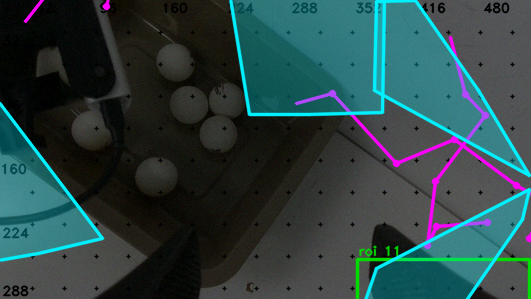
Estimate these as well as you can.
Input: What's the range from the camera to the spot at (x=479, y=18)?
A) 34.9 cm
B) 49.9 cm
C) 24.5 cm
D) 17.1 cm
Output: C
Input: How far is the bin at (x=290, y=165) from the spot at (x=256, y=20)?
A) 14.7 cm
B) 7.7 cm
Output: A
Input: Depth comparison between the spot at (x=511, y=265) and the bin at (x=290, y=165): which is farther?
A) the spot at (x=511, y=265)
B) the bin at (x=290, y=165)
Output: A
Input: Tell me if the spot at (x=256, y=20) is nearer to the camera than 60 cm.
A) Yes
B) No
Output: A
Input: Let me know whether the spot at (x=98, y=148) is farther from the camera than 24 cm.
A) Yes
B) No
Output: A
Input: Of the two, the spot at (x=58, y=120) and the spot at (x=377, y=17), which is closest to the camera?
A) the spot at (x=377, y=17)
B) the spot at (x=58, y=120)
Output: A
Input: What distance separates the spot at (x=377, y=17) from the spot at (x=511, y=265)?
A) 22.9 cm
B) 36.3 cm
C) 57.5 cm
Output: B
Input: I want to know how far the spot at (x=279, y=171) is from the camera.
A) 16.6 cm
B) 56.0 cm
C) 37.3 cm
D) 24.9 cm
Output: C
